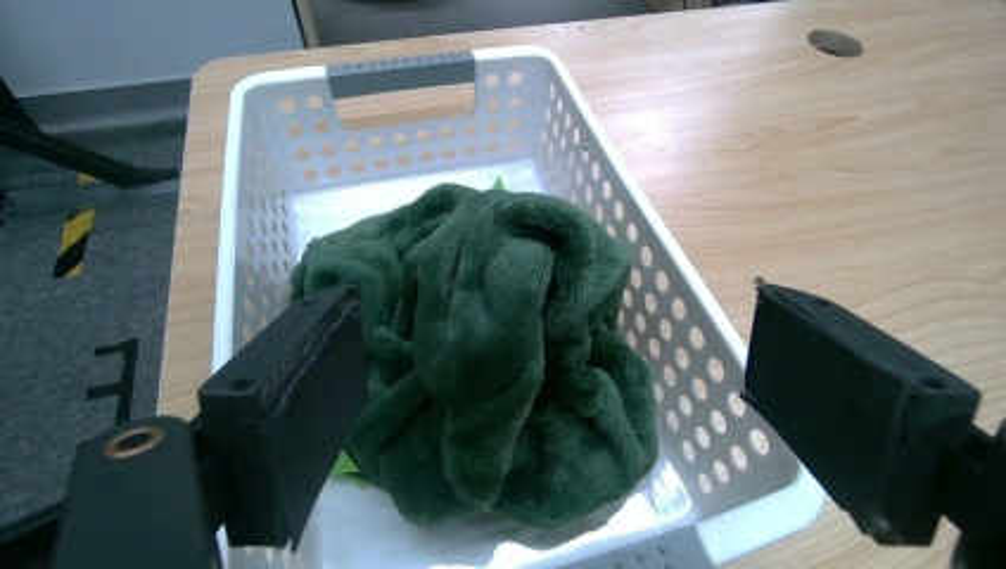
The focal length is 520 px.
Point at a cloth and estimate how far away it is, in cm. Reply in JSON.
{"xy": [504, 427], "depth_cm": 15.5}
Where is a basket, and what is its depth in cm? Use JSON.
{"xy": [319, 171], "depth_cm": 30.4}
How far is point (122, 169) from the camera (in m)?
1.075
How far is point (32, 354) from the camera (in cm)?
88.2
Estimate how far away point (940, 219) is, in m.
0.332
